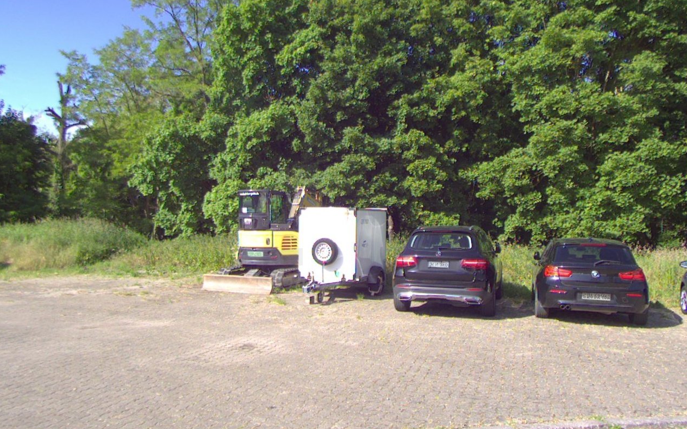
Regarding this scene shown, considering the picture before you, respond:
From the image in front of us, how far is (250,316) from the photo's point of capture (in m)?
9.26

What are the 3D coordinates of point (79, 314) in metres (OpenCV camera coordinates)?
(-4.71, 1.70, 9.24)

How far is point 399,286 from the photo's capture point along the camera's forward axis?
9685 mm

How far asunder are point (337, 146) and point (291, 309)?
1441 centimetres

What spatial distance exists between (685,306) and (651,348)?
14.7ft

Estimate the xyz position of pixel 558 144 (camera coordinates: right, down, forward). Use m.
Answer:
(8.88, -2.76, 22.78)

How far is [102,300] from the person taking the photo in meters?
10.7

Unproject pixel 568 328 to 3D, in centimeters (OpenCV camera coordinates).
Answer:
(356, 173, 861)

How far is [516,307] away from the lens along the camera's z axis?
419 inches

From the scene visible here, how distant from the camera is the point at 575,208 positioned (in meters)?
24.4

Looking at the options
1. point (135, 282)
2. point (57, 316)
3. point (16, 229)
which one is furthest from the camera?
point (16, 229)

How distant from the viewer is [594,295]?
9096mm

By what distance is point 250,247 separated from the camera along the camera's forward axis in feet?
45.3

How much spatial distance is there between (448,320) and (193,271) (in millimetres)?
9906

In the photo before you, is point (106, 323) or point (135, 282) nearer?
point (106, 323)

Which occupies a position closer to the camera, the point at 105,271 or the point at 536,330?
the point at 536,330

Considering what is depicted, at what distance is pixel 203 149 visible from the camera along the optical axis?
27.1 meters

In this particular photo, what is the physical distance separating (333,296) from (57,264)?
439 inches

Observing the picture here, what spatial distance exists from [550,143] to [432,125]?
7375mm

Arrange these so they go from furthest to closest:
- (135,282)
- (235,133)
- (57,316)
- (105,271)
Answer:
(235,133)
(105,271)
(135,282)
(57,316)

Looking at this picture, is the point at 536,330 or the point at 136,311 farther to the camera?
the point at 136,311

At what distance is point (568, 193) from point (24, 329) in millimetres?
20884

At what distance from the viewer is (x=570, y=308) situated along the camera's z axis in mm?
10717
